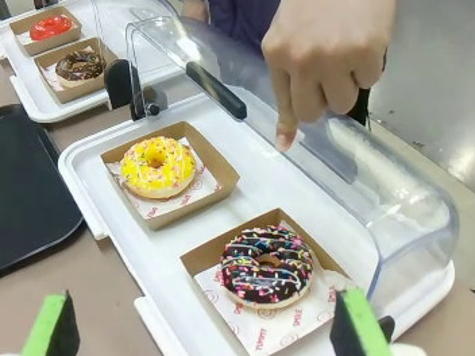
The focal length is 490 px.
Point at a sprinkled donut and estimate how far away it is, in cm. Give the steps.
Location: (267, 263)
Edges: (221, 267), (312, 267)
Size in the image = 312 - 221 = 91 px
Actual size: about 8.7 cm
Depth = focal length * actual size / size in the image = 490 * 8.7 / 91 = 46.8 cm
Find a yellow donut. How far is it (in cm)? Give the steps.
Location: (159, 165)
Edges: (120, 168), (194, 168)
Size in the image = 194 - 120 = 74 px
Actual size: about 8.9 cm
Depth = focal length * actual size / size in the image = 490 * 8.9 / 74 = 58.9 cm
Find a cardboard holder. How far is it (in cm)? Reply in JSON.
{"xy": [219, 167], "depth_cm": 58.0}
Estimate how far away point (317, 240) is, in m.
0.498
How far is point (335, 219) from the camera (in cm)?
51.6
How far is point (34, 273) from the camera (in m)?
0.533
